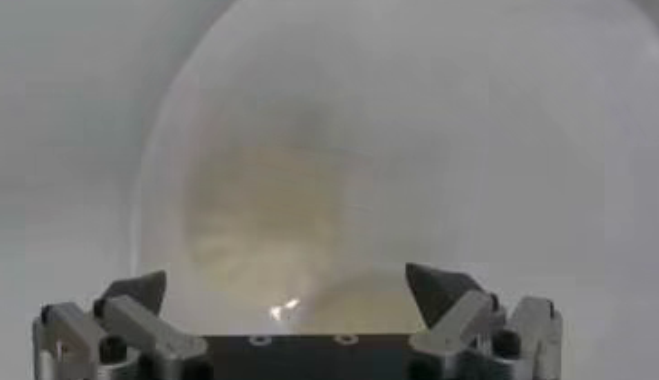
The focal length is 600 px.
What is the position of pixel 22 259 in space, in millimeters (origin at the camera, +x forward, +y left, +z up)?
(290, 156, -36)

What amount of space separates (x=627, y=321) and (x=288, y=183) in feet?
0.71

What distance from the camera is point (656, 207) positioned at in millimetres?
358

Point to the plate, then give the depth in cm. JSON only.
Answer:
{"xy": [527, 89], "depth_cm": 33.6}

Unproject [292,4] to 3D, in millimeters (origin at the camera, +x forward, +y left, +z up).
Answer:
(291, 19, 92)

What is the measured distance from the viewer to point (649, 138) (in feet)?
1.14

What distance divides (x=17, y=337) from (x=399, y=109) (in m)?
0.23

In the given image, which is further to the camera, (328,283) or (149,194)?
(328,283)

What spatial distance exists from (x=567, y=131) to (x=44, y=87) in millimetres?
281

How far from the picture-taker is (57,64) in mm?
282

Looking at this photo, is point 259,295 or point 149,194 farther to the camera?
point 259,295

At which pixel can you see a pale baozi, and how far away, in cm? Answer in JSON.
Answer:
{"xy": [254, 214], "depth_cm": 30.4}

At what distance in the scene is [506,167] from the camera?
34.2 centimetres

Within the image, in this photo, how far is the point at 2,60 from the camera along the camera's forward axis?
27.5 cm

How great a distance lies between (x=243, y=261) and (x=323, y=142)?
2.91 inches

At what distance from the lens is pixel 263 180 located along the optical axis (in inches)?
11.96

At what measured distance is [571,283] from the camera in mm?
360

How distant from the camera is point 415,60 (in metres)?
0.32
